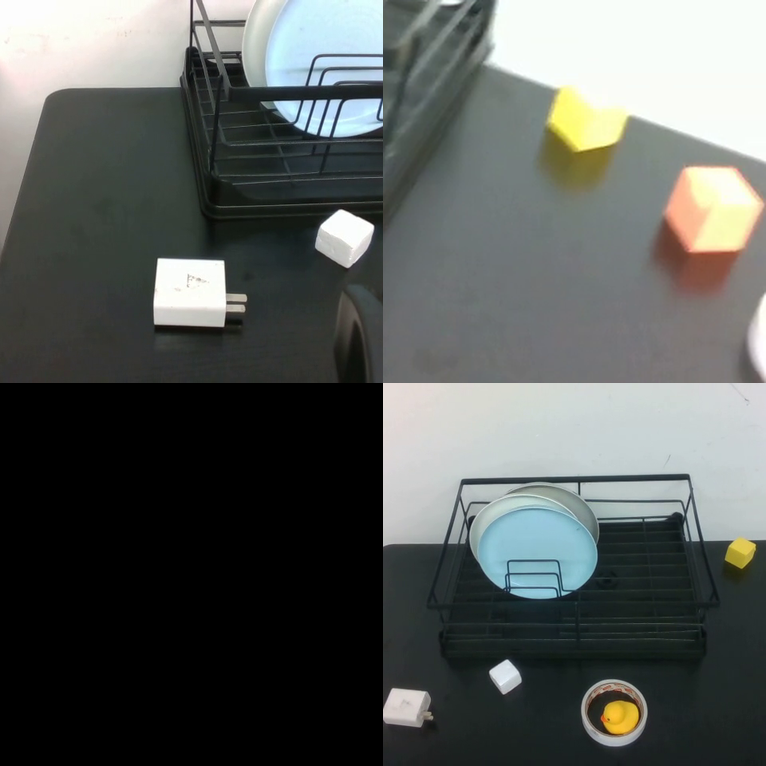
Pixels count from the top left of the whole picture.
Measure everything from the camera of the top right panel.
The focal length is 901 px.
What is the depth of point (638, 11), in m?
0.698
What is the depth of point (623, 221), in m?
0.576
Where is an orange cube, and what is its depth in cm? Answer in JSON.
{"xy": [711, 212], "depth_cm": 55.8}
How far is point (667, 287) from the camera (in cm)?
53.2
